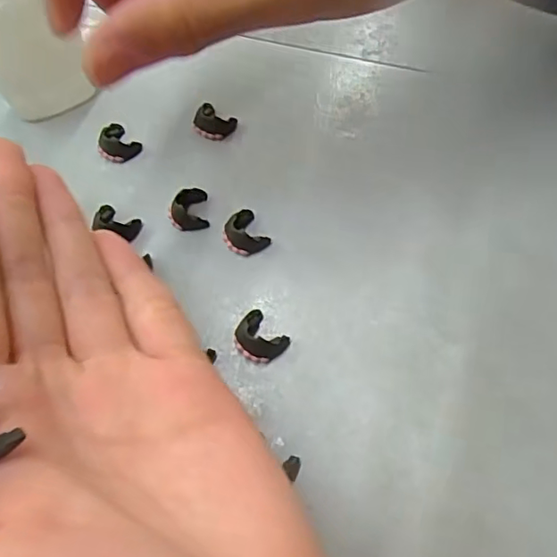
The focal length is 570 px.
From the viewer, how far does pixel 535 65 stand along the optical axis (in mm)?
233

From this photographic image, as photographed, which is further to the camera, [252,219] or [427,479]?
[252,219]

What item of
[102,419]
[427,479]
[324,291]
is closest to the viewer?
[102,419]

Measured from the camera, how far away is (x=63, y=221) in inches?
6.23

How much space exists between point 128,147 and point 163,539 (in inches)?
5.95

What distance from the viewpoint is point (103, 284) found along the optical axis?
15.3 cm

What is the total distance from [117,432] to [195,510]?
26mm

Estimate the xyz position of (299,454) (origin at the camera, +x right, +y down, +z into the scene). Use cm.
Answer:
(0.6, 5.0, 16.0)

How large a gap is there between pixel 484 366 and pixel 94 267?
0.385 feet

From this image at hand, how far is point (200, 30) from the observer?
0.468 ft

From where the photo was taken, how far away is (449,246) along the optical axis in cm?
19.1

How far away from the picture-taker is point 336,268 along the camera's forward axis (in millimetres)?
189

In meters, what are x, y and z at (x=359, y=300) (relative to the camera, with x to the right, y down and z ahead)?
(0.026, 0.007, 0.183)

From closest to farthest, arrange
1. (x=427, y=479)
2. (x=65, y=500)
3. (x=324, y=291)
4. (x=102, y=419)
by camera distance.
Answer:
1. (x=65, y=500)
2. (x=102, y=419)
3. (x=427, y=479)
4. (x=324, y=291)

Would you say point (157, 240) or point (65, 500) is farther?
point (157, 240)

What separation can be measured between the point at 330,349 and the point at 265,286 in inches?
1.19

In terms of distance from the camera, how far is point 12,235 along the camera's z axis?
14.6 centimetres

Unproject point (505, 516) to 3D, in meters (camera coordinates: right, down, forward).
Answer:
(0.060, 0.063, 0.150)

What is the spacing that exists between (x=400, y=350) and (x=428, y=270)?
3.0 centimetres

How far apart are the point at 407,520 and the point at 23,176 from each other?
13.9 cm

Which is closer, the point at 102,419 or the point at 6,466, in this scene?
the point at 6,466

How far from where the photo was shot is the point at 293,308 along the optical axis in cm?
18.3

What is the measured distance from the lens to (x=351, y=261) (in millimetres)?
190
